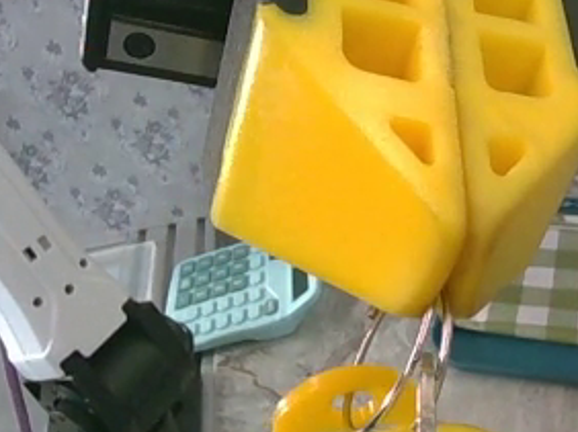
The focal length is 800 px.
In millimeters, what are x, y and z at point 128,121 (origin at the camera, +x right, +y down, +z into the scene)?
(-148, -89, 779)

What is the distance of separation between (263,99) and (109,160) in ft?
2.375

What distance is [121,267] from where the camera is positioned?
80.5 cm

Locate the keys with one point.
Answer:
(328,416)

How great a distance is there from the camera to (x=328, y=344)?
2.166ft

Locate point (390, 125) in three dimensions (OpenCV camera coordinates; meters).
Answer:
(0.012, -0.010, 0.091)

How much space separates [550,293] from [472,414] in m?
0.132

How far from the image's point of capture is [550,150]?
0.314 ft

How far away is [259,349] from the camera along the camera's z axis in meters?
0.676

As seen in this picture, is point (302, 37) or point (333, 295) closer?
point (302, 37)

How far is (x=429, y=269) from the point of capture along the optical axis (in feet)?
0.297

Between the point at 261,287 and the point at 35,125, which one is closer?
the point at 261,287

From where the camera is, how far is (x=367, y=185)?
92mm

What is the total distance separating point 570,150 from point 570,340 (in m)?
0.538

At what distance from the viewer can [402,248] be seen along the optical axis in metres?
0.092

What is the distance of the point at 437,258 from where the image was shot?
3.51 inches

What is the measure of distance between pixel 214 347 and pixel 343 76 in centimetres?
60.9

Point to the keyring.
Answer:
[419, 361]

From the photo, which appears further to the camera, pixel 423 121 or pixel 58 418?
pixel 58 418
